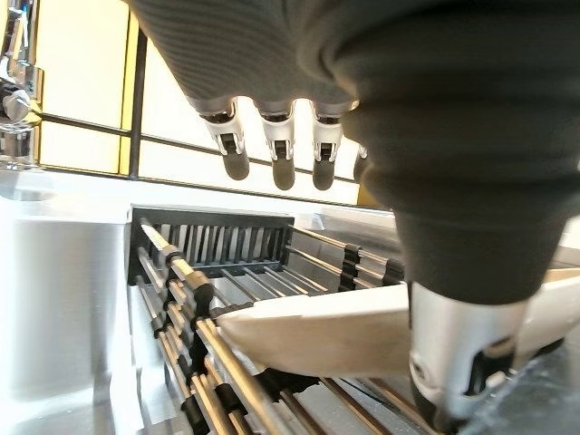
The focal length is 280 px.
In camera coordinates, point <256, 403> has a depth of 107 millimeters.
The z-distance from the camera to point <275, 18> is 62 millimeters.
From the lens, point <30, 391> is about 348 millimeters away.
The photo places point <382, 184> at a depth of 64 millimeters.
